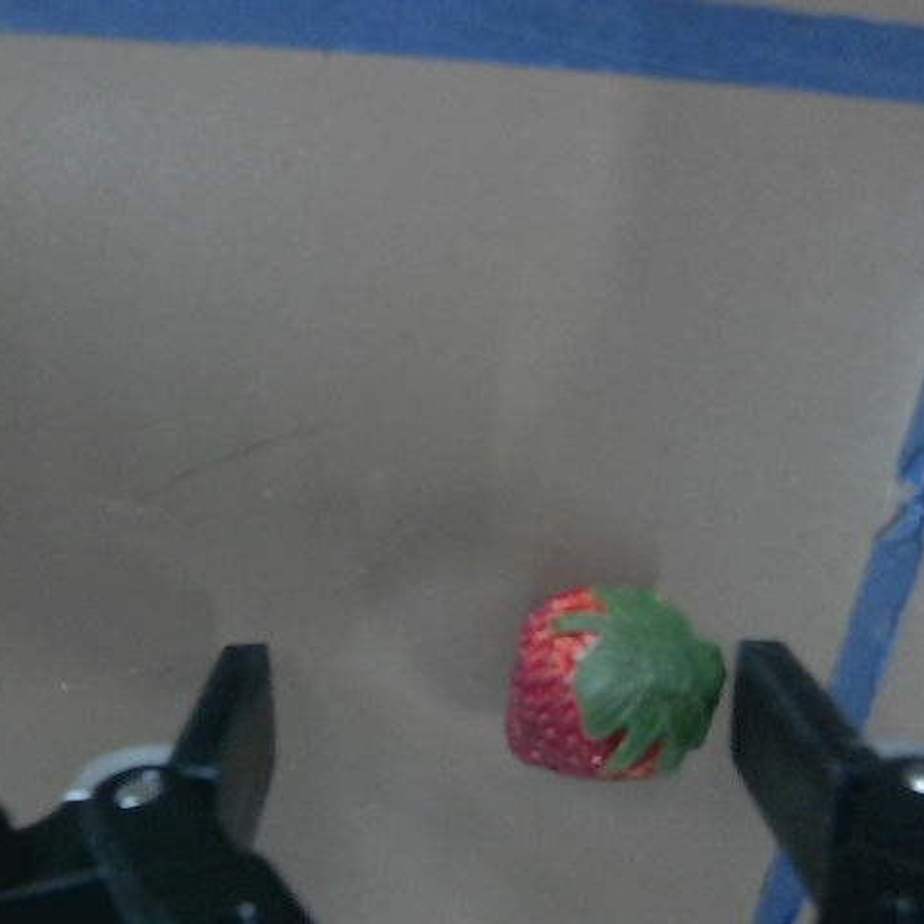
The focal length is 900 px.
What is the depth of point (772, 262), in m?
0.133
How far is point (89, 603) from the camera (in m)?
0.146
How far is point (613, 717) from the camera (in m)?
0.128
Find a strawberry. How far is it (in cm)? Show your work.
Pixel: (616, 684)
Opposite edges: (514, 669), (717, 698)
Apparent span = √((717 - 514)² + (698 - 669)²) = 205 px
Real span ≈ 3.0 cm
Distance = focal length × real span / apparent span = 900 × 3.0 / 205 = 13.2 cm
